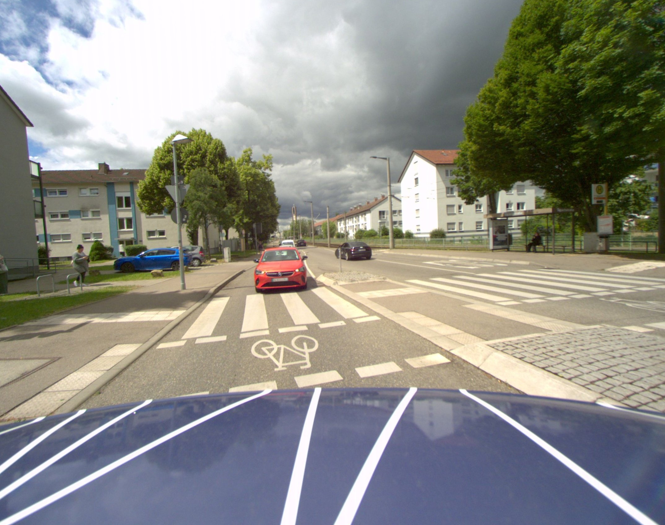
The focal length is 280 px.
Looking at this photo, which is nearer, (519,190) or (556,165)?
(556,165)

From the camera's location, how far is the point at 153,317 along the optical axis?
6655mm

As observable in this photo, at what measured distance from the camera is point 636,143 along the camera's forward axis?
10288 millimetres

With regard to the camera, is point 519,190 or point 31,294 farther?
point 519,190

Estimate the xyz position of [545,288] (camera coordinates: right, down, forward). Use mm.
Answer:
(6168, 735, 8591)

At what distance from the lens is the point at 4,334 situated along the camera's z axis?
518cm

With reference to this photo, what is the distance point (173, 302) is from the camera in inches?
326

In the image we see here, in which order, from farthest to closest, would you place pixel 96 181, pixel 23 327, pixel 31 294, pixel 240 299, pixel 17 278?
1. pixel 96 181
2. pixel 17 278
3. pixel 31 294
4. pixel 240 299
5. pixel 23 327

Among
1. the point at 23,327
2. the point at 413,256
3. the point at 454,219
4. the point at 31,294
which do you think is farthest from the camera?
the point at 454,219

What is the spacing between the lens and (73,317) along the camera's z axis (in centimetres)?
643

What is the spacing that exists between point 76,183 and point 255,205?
75.8 ft

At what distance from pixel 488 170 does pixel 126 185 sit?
37.0 meters

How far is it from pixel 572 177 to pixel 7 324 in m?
21.7

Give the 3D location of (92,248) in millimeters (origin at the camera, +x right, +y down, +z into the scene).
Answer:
(-26182, -1493, 29436)

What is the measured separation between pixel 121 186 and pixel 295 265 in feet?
111

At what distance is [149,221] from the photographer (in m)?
32.8

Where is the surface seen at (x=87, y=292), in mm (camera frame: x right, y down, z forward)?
(-9427, 1144, 10453)

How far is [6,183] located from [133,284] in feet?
38.1

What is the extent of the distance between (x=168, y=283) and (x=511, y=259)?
16.5 meters

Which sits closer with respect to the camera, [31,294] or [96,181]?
[31,294]

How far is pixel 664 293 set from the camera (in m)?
7.44

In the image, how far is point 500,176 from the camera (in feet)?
55.5

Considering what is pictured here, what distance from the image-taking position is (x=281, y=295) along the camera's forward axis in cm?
907
